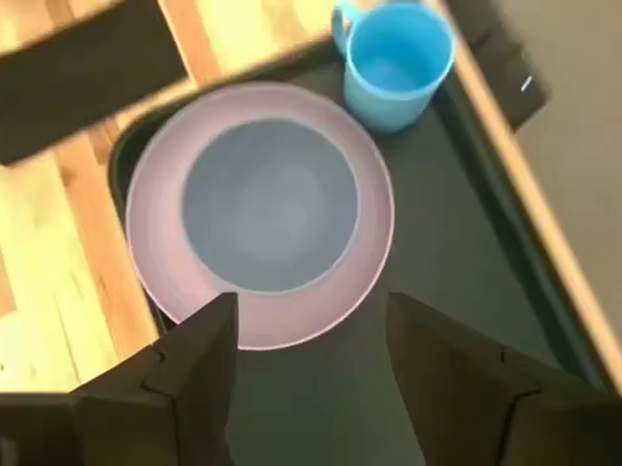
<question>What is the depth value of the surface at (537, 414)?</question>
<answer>5.6cm.</answer>
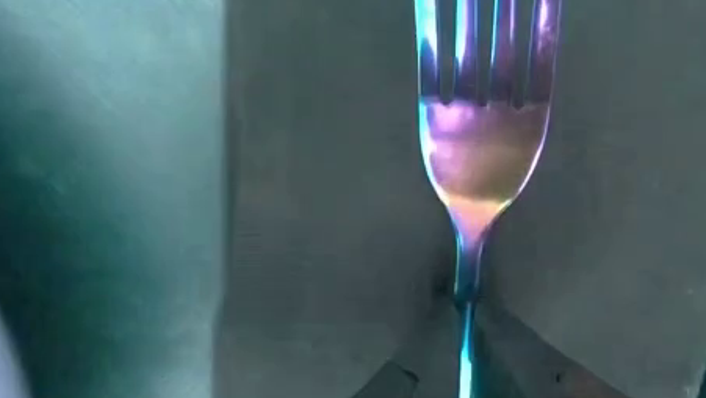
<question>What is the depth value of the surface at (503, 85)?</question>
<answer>8.8cm.</answer>
